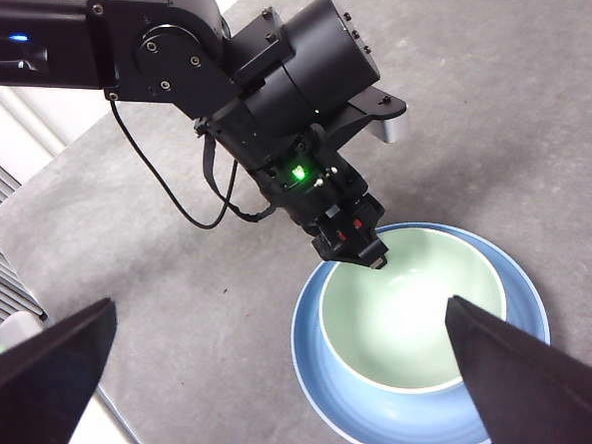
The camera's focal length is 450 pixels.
Measured horizontally, which side edge of the photo is a shorter distance from the bowl at (407, 315): right or left? Right.
If the camera swivels sideways, in which direction, right or left, does the bowl at (407, 315) get centred before it is lost? Right.
